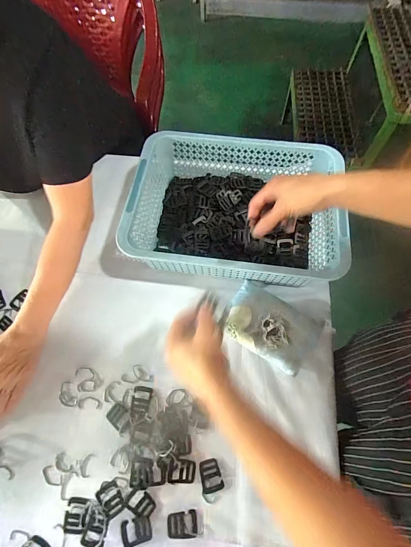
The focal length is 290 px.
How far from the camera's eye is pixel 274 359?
19.84 inches

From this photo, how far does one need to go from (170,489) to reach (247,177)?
59.8 cm

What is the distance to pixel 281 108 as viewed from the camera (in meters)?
1.901

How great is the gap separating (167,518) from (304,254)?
50.8cm

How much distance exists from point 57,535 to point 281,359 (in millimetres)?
422

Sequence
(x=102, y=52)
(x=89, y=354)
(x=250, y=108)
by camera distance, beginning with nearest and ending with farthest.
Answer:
(x=89, y=354)
(x=102, y=52)
(x=250, y=108)

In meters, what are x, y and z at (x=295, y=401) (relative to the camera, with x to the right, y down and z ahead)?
(0.152, 0.217, 0.498)

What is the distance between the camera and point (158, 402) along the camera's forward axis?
49.9cm

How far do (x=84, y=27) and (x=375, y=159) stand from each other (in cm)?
113.8

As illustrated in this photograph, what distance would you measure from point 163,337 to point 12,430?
0.279m

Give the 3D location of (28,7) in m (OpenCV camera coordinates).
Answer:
(-0.383, -0.575, 0.637)

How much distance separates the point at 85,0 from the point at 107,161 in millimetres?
574

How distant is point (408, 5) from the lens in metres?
1.488

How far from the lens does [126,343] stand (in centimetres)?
54.2

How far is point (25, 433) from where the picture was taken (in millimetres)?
478

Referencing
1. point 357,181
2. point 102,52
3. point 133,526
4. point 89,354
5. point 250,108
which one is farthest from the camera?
point 250,108

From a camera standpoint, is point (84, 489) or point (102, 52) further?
point (102, 52)

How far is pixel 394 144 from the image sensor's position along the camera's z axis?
1.110 meters

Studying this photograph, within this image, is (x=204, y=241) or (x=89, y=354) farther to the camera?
(x=204, y=241)

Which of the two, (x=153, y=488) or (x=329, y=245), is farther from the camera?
(x=329, y=245)

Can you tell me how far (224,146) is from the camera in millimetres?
611

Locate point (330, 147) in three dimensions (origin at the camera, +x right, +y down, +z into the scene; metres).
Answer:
(0.249, -0.250, 0.586)

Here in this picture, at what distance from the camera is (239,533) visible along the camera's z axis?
42.6 centimetres
